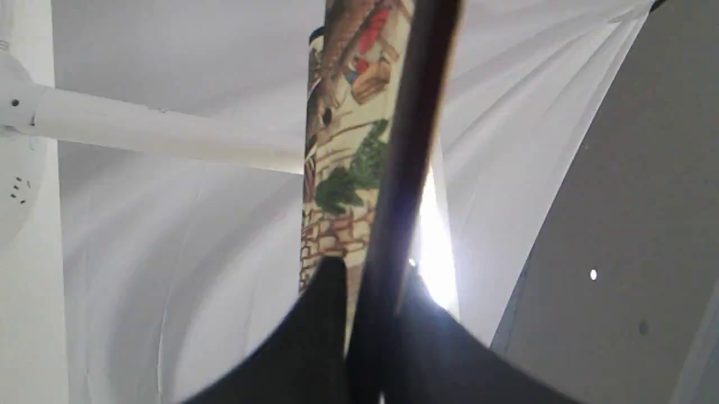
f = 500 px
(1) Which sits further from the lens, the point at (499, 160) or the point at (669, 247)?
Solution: The point at (669, 247)
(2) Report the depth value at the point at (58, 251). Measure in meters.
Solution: Around 0.51 metres
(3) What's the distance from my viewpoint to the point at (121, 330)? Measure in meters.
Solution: Around 1.45 metres
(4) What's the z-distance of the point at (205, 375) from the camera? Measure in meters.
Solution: Around 1.52 metres
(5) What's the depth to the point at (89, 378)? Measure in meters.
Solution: Around 1.49 metres
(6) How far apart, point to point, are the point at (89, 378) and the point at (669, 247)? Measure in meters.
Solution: Around 2.51 metres
